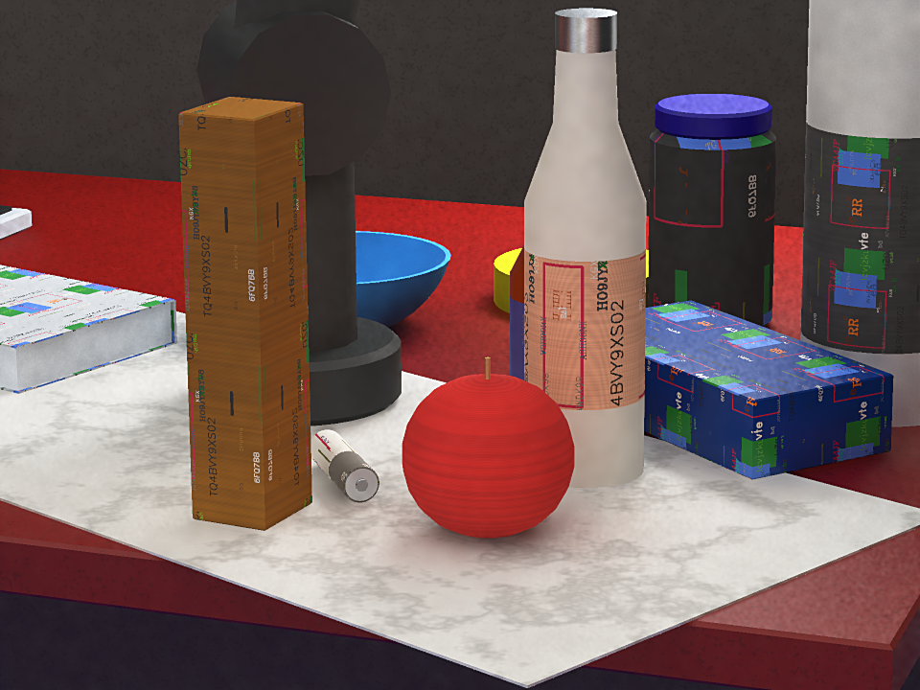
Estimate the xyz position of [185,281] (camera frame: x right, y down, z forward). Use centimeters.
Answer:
(-12.8, -3.0, 133.5)

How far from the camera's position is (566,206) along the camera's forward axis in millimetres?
1373

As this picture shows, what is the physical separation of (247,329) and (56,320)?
323 millimetres

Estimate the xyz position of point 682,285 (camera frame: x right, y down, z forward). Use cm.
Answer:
(13.0, -3.5, 166.8)

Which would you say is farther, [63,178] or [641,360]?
[63,178]

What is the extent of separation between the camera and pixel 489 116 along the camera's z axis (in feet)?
6.605

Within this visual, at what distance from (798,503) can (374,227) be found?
642 mm

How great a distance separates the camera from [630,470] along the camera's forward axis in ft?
4.645

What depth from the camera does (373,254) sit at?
1.759m

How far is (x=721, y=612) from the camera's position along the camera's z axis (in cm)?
124.4

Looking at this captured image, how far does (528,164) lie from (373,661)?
0.411m

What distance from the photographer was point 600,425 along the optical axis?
1.400m

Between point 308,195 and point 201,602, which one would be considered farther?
point 308,195

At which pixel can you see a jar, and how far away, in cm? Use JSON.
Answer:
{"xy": [713, 204], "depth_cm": 164.9}

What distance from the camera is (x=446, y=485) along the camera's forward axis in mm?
1304

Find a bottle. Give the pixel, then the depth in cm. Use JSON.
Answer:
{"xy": [588, 260], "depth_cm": 137.7}

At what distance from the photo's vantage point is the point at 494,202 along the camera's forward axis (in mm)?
2028

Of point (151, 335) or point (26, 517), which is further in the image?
point (151, 335)

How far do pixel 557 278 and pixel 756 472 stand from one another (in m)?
0.143
